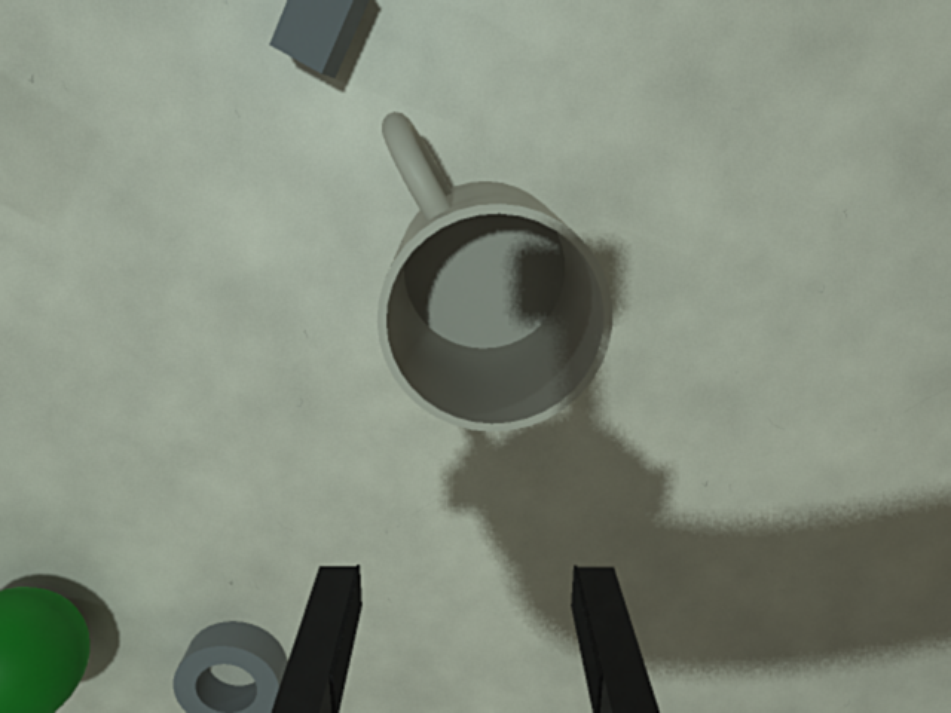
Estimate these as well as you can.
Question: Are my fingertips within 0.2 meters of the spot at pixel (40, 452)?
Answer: No.

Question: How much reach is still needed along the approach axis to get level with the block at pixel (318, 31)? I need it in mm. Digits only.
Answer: 175

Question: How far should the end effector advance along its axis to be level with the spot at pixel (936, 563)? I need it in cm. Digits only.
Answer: 21.0

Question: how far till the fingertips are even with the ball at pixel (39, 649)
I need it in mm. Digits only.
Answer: 152

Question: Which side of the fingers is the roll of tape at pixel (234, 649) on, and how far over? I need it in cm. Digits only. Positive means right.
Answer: -12.1

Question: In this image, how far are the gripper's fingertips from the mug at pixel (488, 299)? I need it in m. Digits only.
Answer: 0.203

